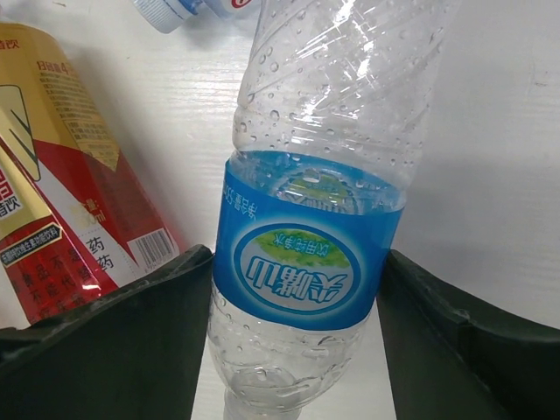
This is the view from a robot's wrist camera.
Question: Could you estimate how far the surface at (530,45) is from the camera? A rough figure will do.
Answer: 17 cm.

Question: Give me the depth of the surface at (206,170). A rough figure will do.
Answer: 22 cm.

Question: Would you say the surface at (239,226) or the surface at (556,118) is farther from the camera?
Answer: The surface at (556,118).

